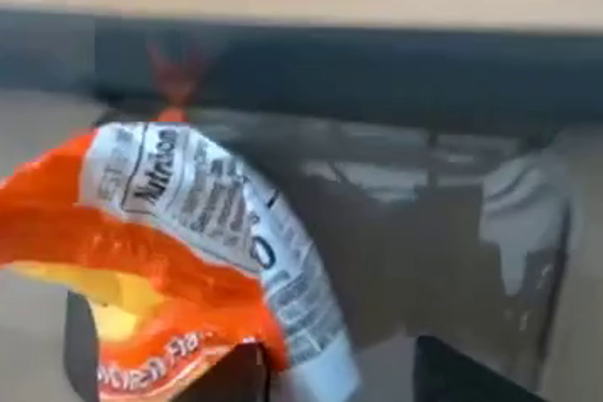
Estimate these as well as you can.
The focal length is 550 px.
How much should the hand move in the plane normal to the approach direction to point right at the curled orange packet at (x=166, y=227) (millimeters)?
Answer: Go 34 millimeters left and 27 millimeters up.
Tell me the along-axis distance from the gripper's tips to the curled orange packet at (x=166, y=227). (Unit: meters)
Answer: Something like 0.009 meters.
